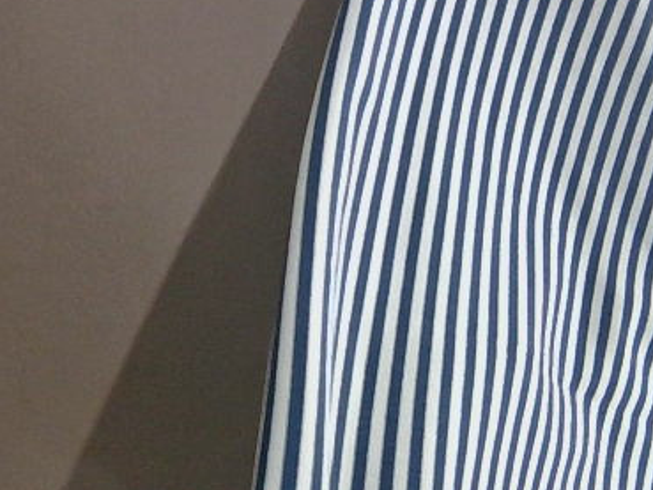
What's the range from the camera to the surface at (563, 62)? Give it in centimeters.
It's roughly 26.1 centimeters from the lens.
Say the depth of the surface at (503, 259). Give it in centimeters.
Close to 24.7 centimeters.
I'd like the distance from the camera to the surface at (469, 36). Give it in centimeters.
Its depth is about 25.1 centimeters.
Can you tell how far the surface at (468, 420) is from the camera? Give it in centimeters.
Close to 23.4 centimeters.
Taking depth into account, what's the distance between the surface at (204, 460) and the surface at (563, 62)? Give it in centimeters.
Just about 16.0 centimeters.
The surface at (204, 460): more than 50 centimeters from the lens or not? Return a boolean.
false
